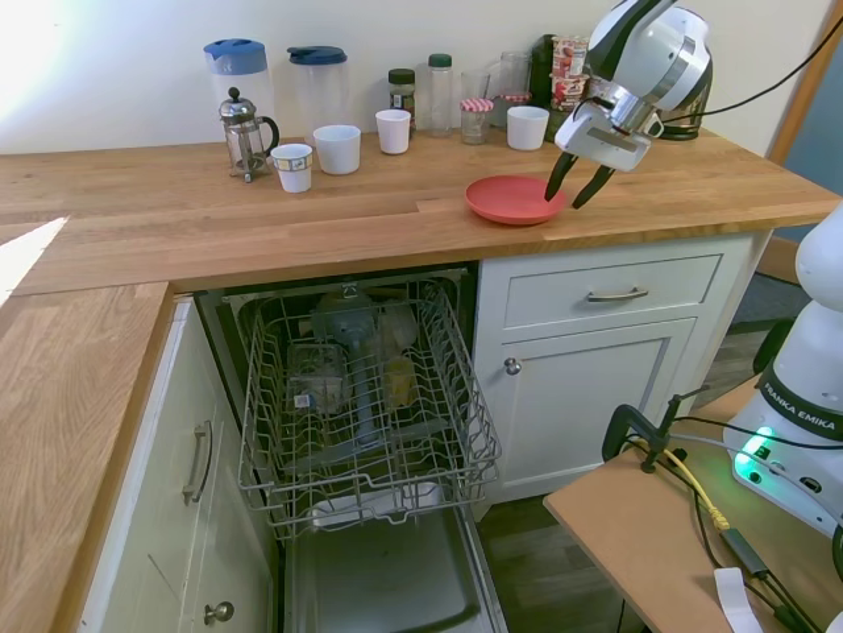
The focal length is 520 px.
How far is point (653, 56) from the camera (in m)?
0.725
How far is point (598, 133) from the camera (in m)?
0.883
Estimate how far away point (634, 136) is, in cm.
91.0
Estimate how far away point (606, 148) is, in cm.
91.1
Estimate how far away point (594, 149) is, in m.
0.902
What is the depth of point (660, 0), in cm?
65.6
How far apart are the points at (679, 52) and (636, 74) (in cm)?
5.8
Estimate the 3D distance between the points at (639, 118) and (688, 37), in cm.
13.9
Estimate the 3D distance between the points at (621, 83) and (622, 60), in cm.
4.3
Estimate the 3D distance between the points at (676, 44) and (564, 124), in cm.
19.7
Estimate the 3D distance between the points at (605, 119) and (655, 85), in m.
0.120
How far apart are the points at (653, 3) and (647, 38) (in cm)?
6.0
